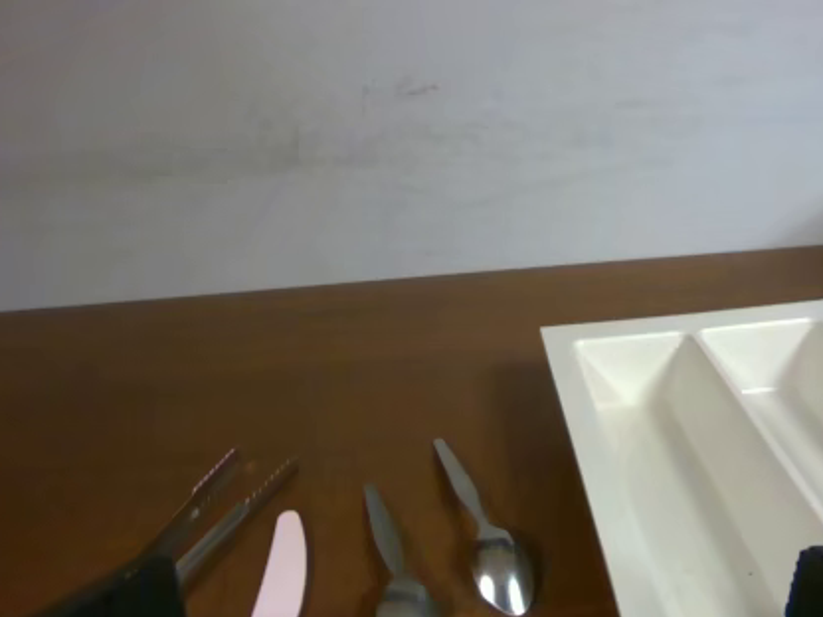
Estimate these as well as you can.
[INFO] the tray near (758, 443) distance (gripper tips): 24.8 cm
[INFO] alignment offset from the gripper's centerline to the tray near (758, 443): right: 12.8 cm; down: 10.0 cm
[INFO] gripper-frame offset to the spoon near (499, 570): right: 0.4 cm; down: 14.6 cm; forward: 15.2 cm
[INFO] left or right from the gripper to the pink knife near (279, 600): left
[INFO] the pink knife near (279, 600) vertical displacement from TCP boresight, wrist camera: down: 16.4 cm
